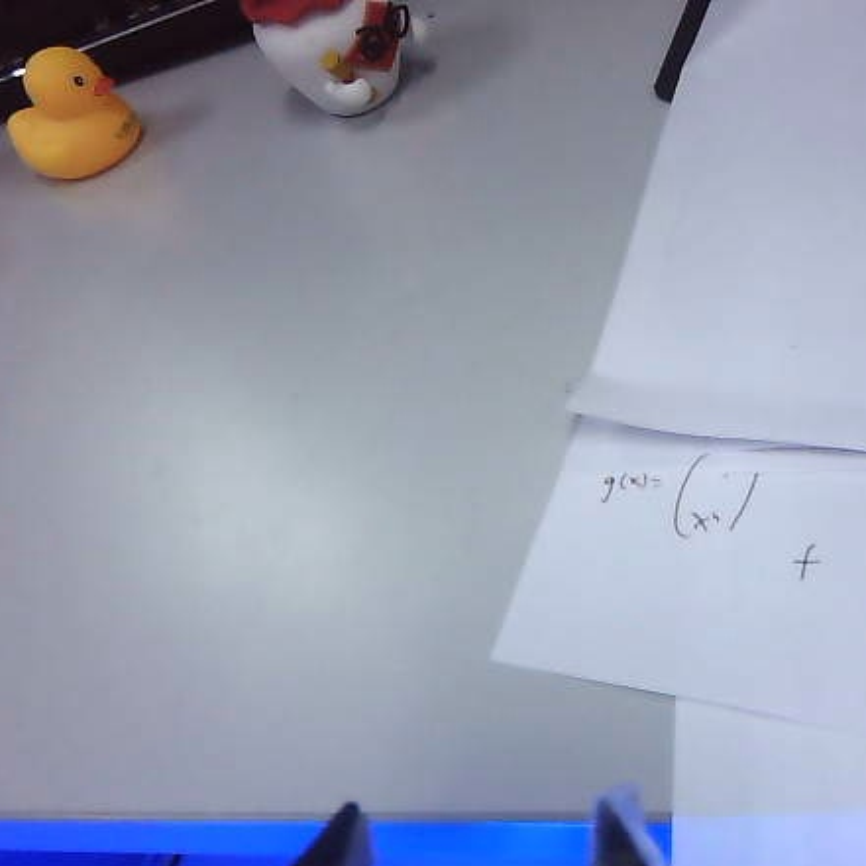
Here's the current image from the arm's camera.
Q: Would a ruler show the yellow duck at (81, 128) as wider than 2.1 cm? Yes or no?
A: Yes
Q: How far back from the lens is the yellow duck at (81, 128) in cm? Digits only.
A: 35.3
